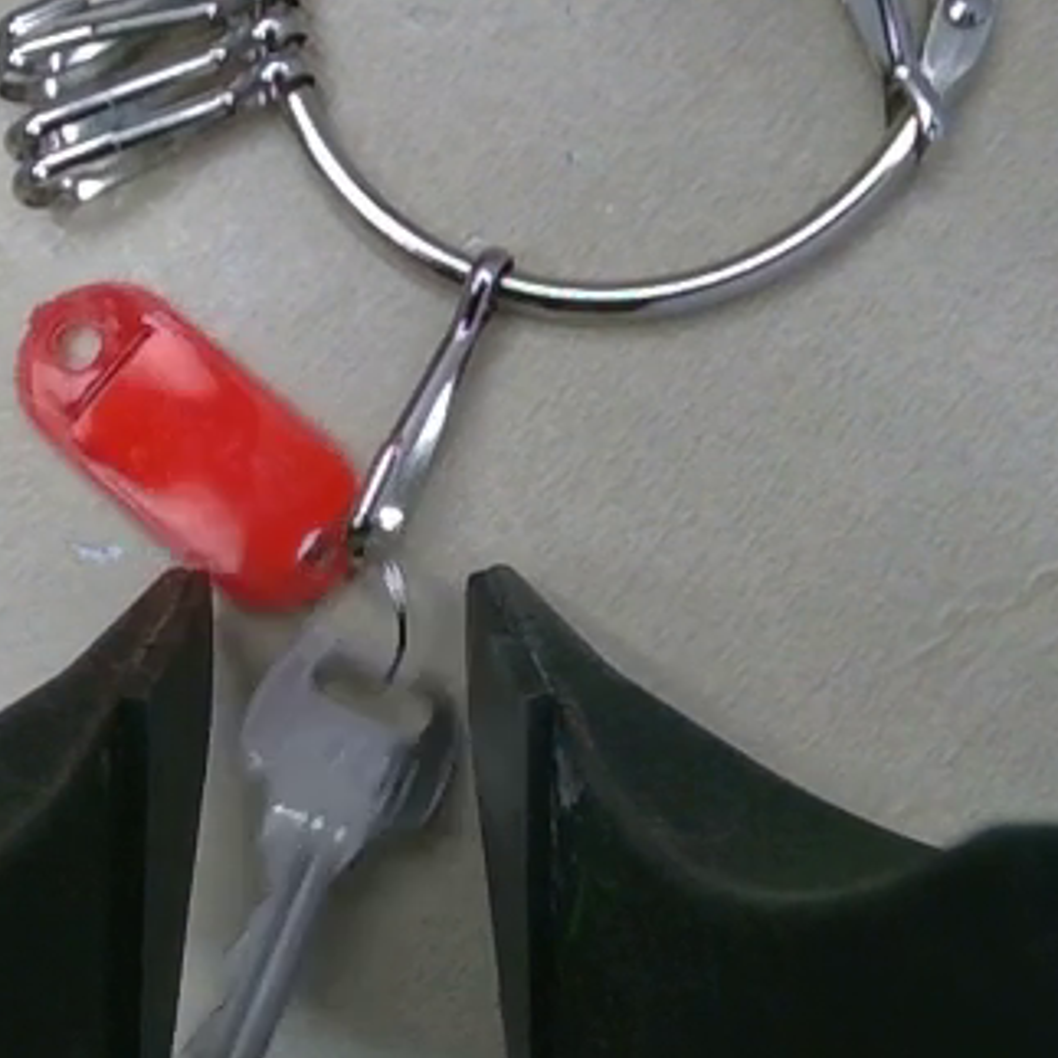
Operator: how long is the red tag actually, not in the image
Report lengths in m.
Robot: 0.050
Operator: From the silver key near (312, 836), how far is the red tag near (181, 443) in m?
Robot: 0.048
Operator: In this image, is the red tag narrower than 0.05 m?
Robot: yes
